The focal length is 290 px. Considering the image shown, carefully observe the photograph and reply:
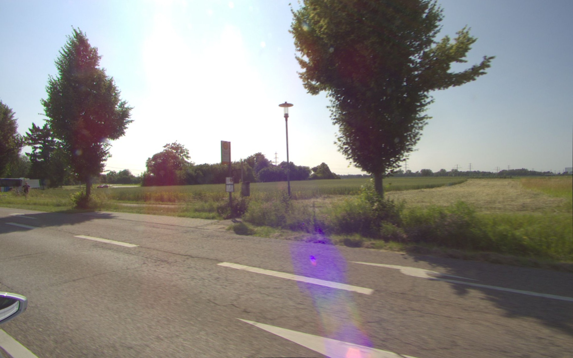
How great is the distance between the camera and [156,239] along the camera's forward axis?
8.35m

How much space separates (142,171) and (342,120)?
66.2m

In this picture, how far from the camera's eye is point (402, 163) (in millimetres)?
9264

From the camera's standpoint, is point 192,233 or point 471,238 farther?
point 192,233

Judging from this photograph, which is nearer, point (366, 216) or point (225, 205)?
point (366, 216)

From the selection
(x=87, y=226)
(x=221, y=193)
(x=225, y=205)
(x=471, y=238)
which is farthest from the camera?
(x=221, y=193)

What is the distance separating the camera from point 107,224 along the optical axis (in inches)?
458

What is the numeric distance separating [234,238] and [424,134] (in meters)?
6.33

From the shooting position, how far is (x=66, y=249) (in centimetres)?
694

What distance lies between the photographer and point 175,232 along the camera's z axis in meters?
9.81

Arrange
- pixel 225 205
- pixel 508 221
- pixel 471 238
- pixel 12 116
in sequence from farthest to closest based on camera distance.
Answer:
pixel 12 116, pixel 225 205, pixel 508 221, pixel 471 238

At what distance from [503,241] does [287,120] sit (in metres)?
8.55

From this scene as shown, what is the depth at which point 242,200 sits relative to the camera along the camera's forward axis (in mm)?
13712

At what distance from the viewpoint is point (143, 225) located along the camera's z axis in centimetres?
1152

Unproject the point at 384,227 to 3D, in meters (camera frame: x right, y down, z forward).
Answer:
(2.93, 1.25, 8.77)

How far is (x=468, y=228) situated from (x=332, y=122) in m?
5.19

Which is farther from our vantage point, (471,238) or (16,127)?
(16,127)

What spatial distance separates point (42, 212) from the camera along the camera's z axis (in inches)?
639

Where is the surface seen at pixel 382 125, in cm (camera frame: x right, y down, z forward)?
(289, -172, 884)

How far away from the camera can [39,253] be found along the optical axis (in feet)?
21.3

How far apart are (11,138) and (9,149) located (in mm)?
1692

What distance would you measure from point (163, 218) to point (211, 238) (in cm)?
601

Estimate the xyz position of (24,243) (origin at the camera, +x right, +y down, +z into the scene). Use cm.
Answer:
(-686, 147, 765)
